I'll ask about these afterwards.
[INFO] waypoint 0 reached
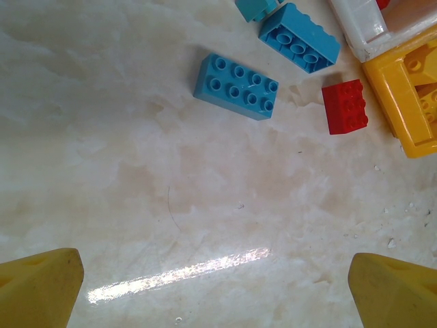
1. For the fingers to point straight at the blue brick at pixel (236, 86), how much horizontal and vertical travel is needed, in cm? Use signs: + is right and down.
[1.6, -3.6]
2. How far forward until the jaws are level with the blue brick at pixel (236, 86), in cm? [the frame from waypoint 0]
14.4
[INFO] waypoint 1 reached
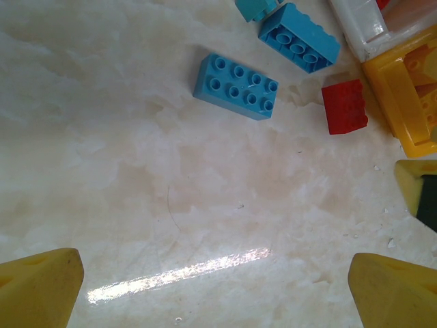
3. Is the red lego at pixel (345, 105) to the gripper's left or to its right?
right
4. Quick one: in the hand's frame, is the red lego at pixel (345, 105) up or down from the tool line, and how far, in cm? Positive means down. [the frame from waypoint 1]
-1.3
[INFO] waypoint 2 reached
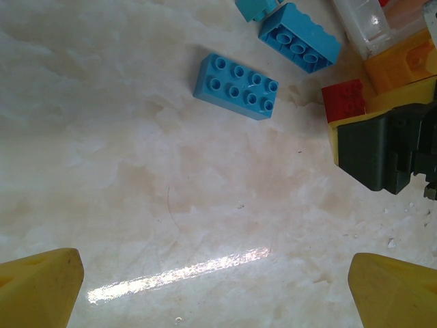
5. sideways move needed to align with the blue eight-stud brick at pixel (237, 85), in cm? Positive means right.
1.6
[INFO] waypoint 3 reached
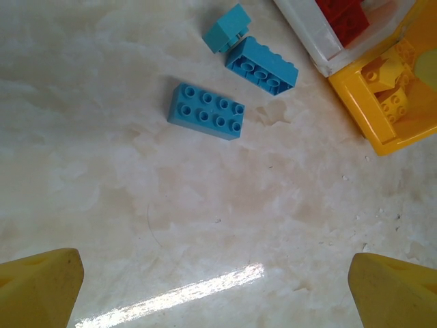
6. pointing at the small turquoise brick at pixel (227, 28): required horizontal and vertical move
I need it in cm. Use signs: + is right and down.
[1.0, -7.8]
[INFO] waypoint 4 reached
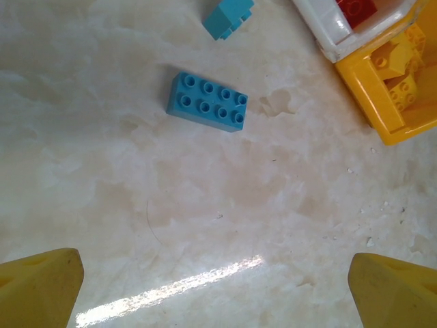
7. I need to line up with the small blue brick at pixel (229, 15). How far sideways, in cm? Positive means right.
1.0
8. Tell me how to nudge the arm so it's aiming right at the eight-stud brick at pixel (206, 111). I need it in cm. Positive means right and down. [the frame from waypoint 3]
[-0.8, -1.4]
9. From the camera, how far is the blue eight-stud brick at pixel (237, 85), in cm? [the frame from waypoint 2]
20.8
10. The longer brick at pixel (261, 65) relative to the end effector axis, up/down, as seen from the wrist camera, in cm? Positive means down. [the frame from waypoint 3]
-4.8
